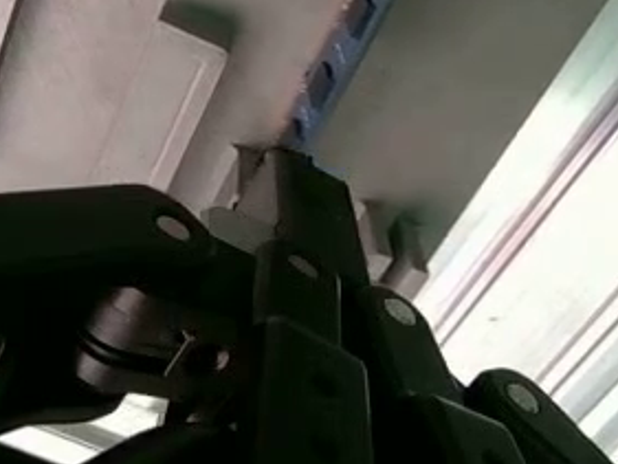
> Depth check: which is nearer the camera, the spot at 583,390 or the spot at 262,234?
spot at 262,234
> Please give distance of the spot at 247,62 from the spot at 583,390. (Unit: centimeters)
14.4
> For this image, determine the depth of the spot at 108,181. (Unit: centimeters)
21.2
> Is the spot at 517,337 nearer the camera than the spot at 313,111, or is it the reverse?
spot at 313,111
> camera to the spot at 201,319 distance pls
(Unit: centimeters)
10.9
